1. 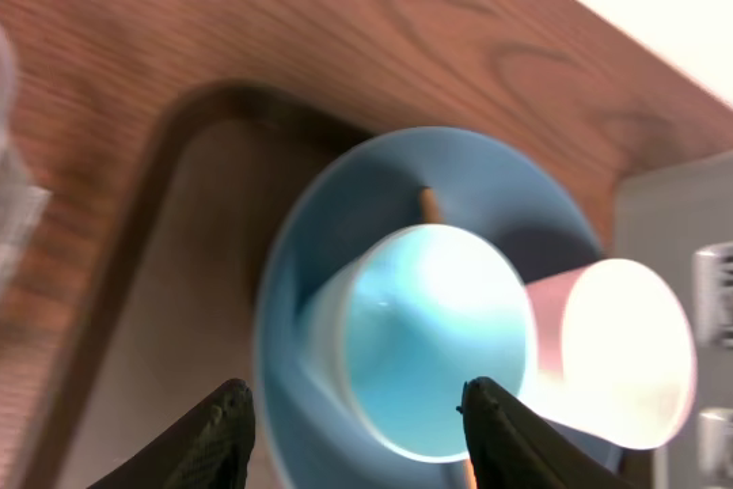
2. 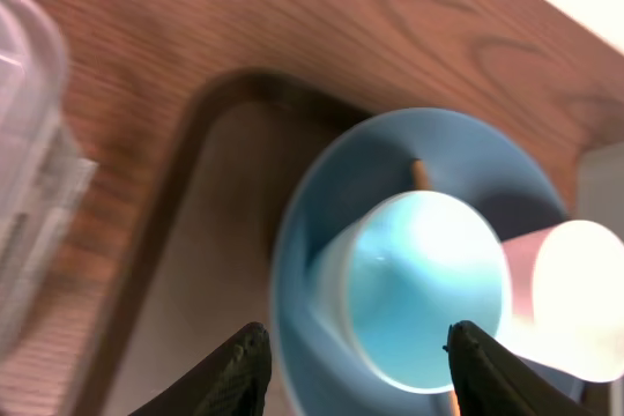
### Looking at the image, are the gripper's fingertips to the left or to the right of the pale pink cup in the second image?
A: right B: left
B

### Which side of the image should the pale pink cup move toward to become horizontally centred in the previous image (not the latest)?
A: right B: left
B

